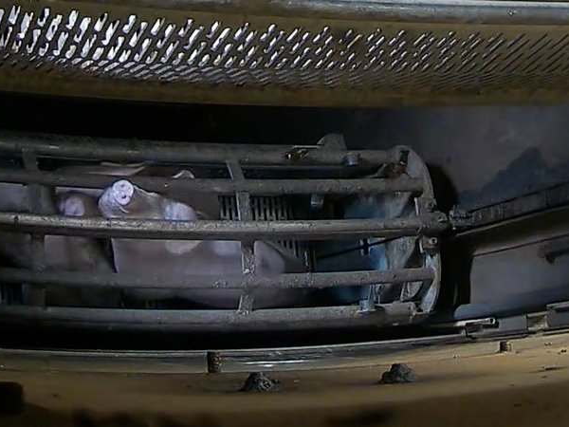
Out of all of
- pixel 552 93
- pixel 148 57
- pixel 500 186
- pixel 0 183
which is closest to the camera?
pixel 148 57

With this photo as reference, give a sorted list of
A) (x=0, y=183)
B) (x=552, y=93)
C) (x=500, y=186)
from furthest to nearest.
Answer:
(x=500, y=186)
(x=0, y=183)
(x=552, y=93)

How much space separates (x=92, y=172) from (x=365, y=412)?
80 cm

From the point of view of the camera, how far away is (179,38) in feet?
2.64

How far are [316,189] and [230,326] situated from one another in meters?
0.27

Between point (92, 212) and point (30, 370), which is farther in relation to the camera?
point (92, 212)

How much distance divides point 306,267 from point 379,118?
366 millimetres

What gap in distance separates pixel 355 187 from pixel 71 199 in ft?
1.56

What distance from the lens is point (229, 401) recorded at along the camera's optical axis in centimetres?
88

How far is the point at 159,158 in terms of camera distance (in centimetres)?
137

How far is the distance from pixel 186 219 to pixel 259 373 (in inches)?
15.0

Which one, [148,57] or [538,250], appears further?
[538,250]

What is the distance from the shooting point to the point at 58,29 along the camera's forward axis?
0.78 metres

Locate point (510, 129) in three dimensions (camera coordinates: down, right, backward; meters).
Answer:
(-0.16, 0.42, -1.60)

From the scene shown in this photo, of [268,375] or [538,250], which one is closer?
[268,375]

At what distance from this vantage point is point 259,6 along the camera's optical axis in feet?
2.41

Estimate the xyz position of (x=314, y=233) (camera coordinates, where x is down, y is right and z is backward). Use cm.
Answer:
(3, 5, -134)

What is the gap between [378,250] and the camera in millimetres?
1604

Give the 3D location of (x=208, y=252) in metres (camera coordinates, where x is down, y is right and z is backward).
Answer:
(0.07, -0.13, -1.43)

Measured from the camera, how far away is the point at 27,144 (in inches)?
51.2

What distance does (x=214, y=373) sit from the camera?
3.83 feet

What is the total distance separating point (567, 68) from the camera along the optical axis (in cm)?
96

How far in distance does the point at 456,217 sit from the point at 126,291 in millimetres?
629
